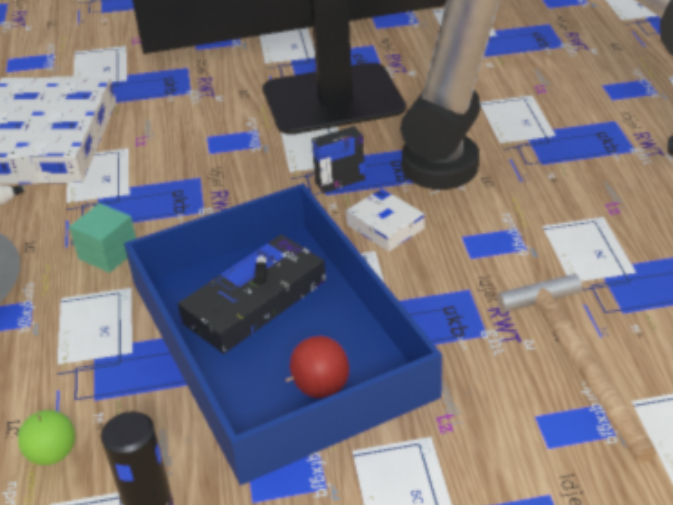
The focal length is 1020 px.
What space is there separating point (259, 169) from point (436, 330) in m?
0.443

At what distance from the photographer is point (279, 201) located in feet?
4.663

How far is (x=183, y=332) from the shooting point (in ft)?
4.335

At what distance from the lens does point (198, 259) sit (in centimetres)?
141.6

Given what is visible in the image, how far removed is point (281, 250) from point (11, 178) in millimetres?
485

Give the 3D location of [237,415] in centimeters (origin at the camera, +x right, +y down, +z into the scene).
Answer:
(-11.6, 19.2, 121.0)

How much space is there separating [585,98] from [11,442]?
3.447ft

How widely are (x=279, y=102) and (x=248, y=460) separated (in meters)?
0.765

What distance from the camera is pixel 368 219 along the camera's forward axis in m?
1.434

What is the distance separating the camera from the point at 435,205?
4.912ft

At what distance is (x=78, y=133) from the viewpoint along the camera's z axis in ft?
5.244

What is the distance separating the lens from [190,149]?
163.9 cm

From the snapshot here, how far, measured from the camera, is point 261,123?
1.685 meters

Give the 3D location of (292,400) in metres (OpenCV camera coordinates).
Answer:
(-0.053, 0.177, 1.222)
